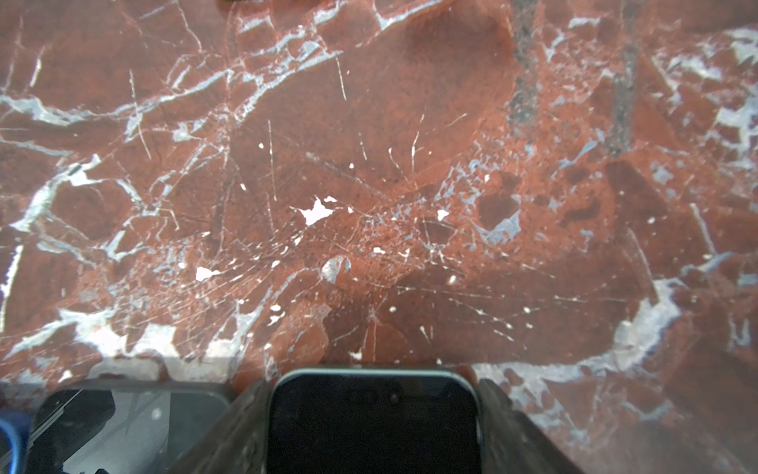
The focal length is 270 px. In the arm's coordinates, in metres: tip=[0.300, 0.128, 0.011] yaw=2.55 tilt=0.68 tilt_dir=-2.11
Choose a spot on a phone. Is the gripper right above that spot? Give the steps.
Phone: at (351, 420)
Where the gripper would land: (372, 391)
Gap right in the image ~ -0.007 m
Gap up in the image ~ -0.008 m
Image right, in the arm's axes = (cos(yaw), sin(yaw)) = (cos(2.55), sin(2.55)) = (-0.830, 0.558)
Image up, in the arm's axes = (-sin(yaw), cos(yaw)) = (-0.558, -0.830)
Move = gap right * image right + gap up * image up = -0.007 * (-0.830, 0.558) + (-0.008) * (-0.558, -0.830) = (0.010, 0.003) m
New position = tip + move = (0.300, 0.128) + (0.010, 0.003) = (0.310, 0.131) m
Distance to move = sqrt(0.010**2 + 0.003**2) = 0.010 m
Lined up (within 0.02 m)? 0.010 < 0.02, so yes
